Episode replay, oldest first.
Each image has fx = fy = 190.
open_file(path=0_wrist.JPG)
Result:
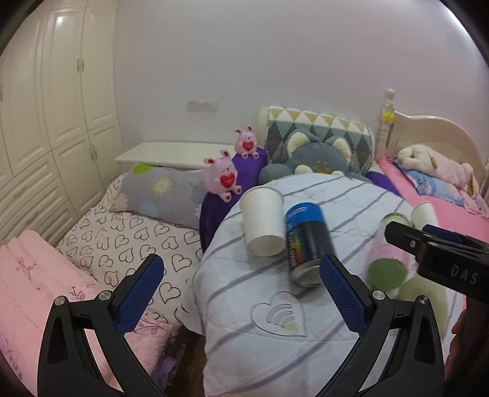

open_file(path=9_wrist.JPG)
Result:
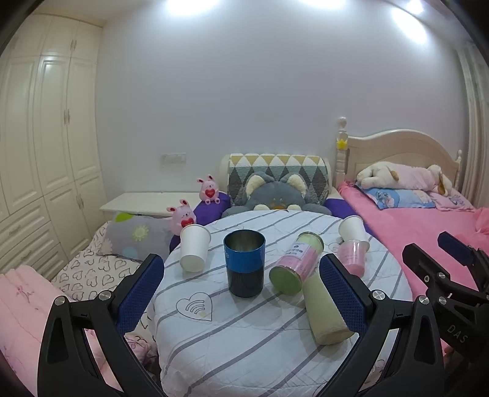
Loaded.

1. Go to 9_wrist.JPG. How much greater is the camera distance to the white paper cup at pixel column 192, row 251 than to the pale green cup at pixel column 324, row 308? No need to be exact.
about 0.15m
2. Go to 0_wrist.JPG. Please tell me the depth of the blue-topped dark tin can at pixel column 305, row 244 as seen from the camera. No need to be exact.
about 0.22m
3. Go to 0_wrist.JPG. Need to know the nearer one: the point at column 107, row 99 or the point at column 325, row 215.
the point at column 325, row 215
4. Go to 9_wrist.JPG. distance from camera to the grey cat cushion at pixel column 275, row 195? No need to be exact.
about 1.07m
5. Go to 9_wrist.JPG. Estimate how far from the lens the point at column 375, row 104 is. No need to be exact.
about 1.03m
